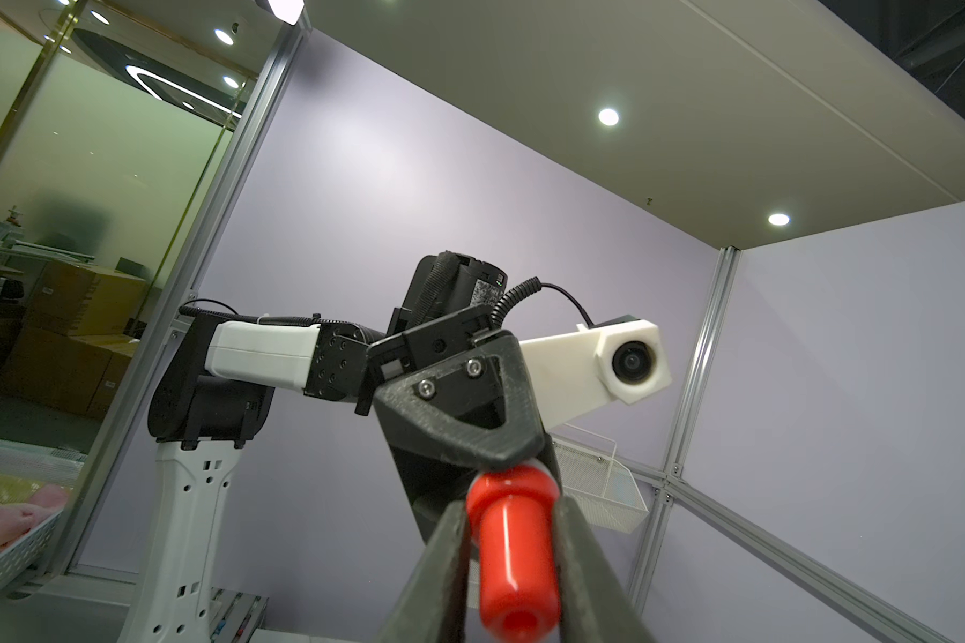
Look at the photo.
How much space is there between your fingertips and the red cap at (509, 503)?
8 mm
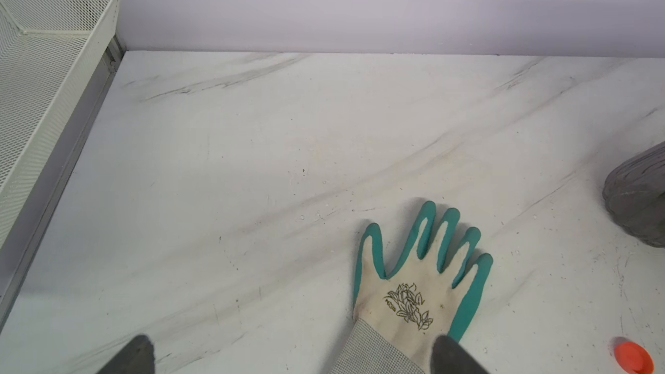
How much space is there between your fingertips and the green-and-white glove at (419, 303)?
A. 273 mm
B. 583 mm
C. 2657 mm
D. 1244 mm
A
